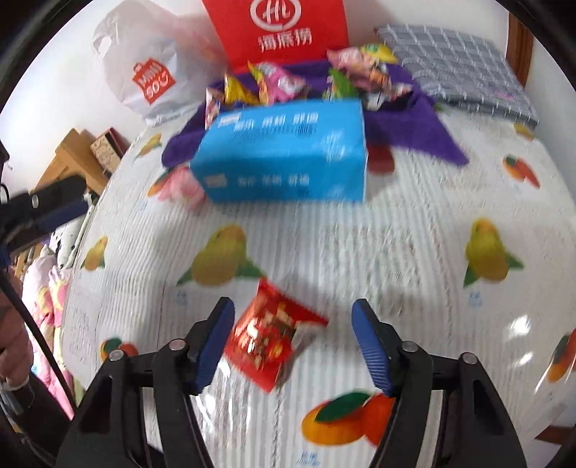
Depth reading at pixel <419, 239>? Report lengths in m. Digits only. 0.163
Please tell me the depth of pixel <310, 316> as seen from the camera. Report lengths in m. Digits only. 0.134
What's the distance from my viewpoint to pixel <106, 212>? Report lengths in m. Digits only. 0.288
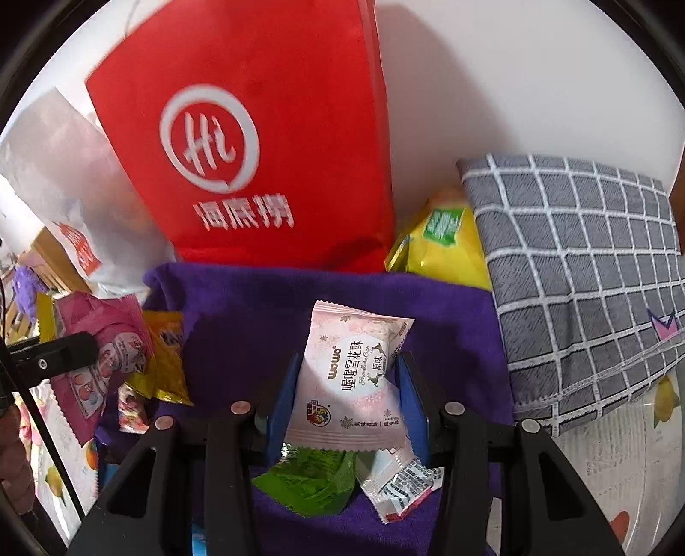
Depth reading at pixel <424, 410>? Report lengths in m. Digits only. 0.077
Please tell me the depth of pixel <431, 211> as seen from the camera. Report lengths in m. Digits only. 0.214
What's the distance from my viewpoint to pixel <569, 344>? Report lengths in m. Digits only. 0.133
